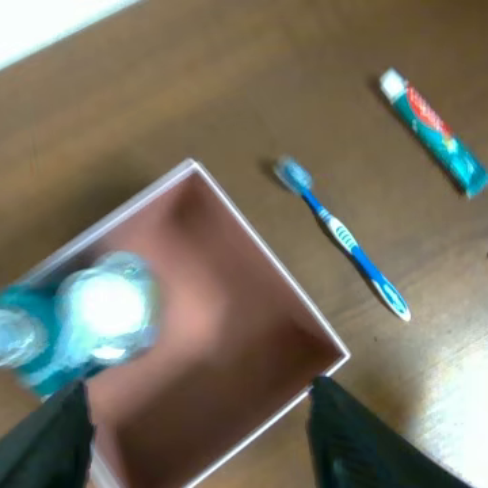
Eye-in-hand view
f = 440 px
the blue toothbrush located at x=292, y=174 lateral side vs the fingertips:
right
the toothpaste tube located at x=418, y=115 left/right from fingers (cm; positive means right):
21.3
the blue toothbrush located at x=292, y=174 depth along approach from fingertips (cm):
34.1
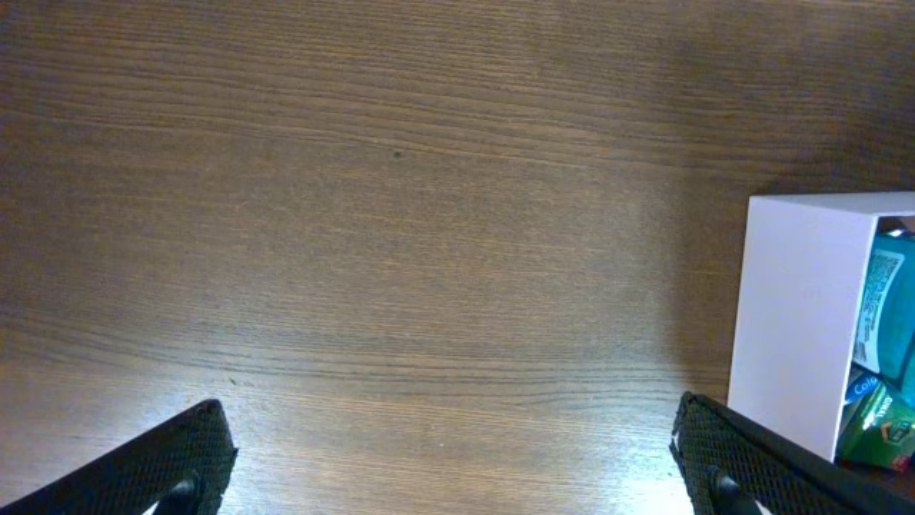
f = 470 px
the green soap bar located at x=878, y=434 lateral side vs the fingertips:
right
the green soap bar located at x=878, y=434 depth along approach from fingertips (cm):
14.8
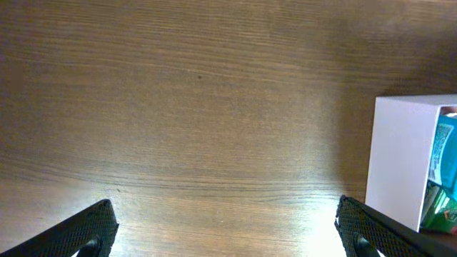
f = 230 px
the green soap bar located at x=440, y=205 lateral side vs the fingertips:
right
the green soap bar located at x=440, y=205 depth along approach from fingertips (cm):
15.1
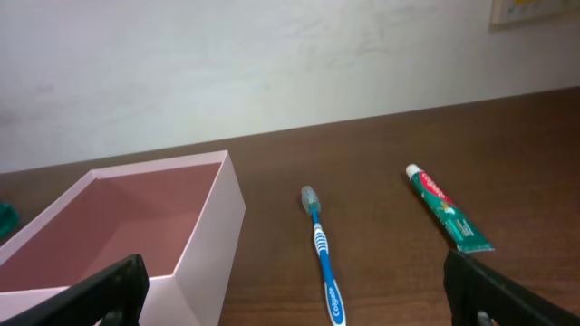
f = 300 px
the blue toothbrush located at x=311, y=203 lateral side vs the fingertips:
right
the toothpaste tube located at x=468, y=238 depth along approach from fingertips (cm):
15.7
